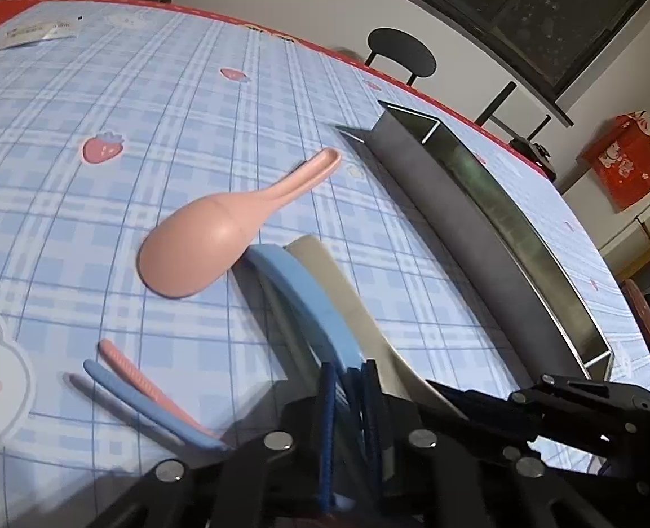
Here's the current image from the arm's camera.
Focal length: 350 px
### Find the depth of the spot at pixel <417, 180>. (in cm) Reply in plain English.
The spot at pixel <417, 180> has a depth from the camera of 25.7 centimeters.

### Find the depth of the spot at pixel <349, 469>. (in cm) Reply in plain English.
The spot at pixel <349, 469> has a depth from the camera of 10.6 centimeters.

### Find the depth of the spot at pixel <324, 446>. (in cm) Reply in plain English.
The spot at pixel <324, 446> has a depth from the camera of 7.6 centimeters.

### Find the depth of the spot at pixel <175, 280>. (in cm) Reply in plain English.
The spot at pixel <175, 280> has a depth from the camera of 12.8 centimeters.

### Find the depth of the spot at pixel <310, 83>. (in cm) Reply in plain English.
The spot at pixel <310, 83> has a depth from the camera of 33.5 centimeters.

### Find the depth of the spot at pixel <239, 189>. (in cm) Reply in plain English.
The spot at pixel <239, 189> has a depth from the camera of 18.6 centimeters.

